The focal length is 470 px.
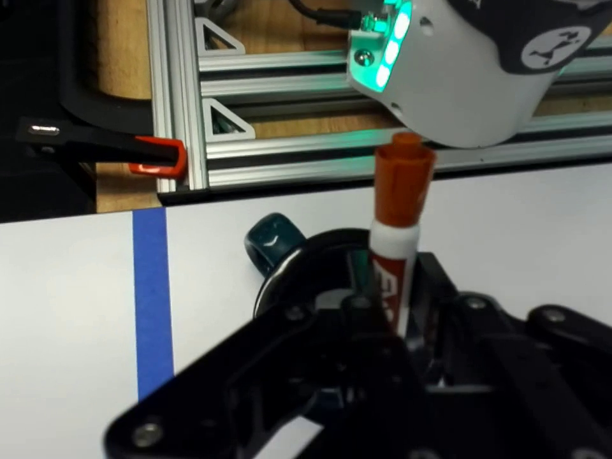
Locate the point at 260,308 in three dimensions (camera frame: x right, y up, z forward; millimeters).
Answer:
(-23, -39, 231)

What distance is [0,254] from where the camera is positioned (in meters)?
0.319

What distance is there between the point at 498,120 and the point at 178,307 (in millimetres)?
267

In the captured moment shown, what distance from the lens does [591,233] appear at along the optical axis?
36.4 cm

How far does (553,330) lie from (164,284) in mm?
262

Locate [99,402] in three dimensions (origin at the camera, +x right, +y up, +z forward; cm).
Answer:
(-13.2, -11.1, 29.8)

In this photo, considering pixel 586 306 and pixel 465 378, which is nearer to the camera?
pixel 465 378

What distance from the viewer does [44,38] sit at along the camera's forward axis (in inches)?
48.63

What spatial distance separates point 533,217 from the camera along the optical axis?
1.193ft

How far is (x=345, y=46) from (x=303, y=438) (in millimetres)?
322

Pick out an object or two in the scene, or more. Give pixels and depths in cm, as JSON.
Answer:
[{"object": "mug", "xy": [282, 270], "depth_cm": 23.7}, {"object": "orange-and-black clamp", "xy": [161, 155], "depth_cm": 32.7}]

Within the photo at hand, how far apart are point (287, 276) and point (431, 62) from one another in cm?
17.8

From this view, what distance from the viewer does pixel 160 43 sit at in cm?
37.1

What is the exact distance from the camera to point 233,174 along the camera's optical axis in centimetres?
34.5

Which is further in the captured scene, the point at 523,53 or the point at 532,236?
the point at 532,236

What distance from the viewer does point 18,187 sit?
3.725 ft

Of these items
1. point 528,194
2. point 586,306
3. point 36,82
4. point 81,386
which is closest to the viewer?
point 81,386

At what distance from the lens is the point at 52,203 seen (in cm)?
113.9
